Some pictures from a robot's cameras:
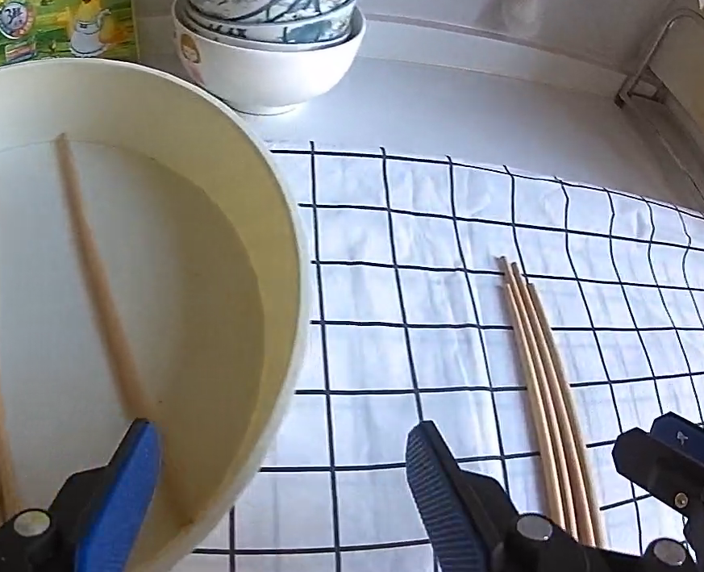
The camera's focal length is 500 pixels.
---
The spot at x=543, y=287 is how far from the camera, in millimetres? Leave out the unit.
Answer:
319
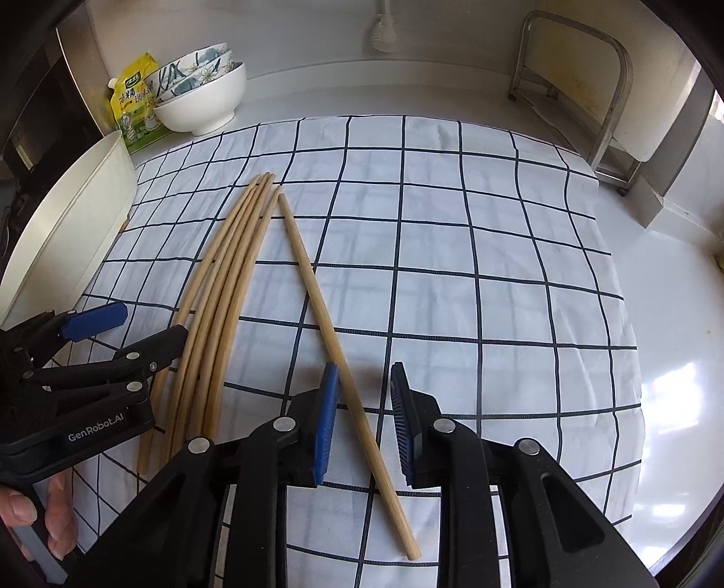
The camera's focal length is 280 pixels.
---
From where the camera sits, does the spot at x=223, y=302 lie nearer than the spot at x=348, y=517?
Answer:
No
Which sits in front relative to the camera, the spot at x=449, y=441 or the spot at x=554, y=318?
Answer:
spot at x=449, y=441
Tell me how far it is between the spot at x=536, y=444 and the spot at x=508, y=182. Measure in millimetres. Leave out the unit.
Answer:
198
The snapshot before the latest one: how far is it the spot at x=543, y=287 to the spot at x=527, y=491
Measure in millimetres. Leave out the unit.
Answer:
138
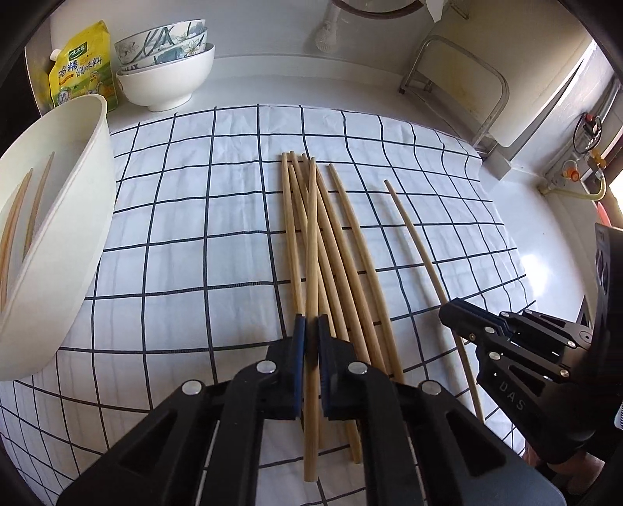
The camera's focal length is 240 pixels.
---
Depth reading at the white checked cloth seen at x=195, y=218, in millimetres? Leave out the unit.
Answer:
165
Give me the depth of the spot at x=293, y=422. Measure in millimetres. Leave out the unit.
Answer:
119
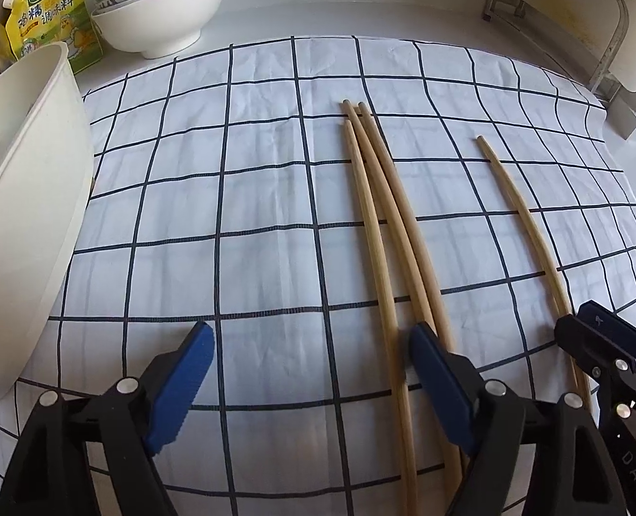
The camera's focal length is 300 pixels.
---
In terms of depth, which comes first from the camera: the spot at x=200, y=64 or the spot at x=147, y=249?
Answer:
spot at x=147, y=249
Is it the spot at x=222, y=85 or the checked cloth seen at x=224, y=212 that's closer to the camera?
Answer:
checked cloth seen at x=224, y=212
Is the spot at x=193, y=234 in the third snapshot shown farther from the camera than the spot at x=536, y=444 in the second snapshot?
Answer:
Yes
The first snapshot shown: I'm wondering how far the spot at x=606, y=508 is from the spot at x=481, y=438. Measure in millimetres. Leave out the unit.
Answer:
97
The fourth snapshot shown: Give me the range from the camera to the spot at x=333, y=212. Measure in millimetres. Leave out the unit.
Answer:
145
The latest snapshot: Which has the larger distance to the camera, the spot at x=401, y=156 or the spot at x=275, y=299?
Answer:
spot at x=401, y=156
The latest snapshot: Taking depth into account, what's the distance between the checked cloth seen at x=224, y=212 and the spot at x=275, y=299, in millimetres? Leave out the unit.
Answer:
52
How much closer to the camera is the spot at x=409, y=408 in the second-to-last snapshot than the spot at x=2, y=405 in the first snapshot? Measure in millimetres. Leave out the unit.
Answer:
110
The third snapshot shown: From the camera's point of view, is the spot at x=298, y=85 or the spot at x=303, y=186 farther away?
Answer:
spot at x=298, y=85
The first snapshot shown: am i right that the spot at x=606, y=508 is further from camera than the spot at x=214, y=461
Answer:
Yes
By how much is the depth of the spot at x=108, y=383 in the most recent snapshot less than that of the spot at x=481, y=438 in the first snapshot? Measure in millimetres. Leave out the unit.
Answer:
141
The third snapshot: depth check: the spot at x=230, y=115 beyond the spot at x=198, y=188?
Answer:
Yes
